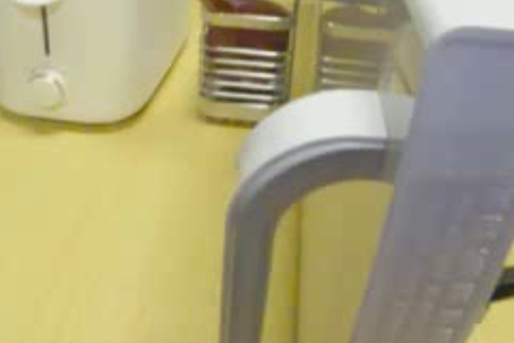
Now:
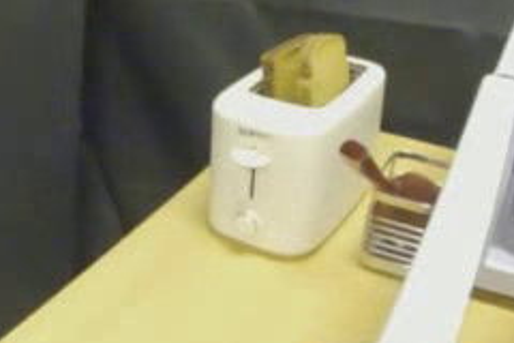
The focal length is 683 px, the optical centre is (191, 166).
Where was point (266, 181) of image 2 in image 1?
[63, 26]
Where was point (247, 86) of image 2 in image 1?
out of view
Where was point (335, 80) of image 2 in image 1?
out of view
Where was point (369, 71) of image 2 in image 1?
out of view
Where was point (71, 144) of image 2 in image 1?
out of view
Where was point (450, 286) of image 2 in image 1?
out of view
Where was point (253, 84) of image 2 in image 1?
out of view
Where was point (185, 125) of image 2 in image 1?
out of view
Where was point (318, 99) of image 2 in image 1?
out of view
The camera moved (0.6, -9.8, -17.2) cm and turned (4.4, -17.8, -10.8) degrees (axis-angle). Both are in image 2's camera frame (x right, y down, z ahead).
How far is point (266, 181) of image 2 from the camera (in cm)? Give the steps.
In image 1: (63, 26)
Lens distortion: too large to triangulate
Depth by eye ≈ 67.9 cm
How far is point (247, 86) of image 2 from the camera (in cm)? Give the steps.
In image 1: out of view, so can't triangulate
Depth by eye ≈ 73.8 cm
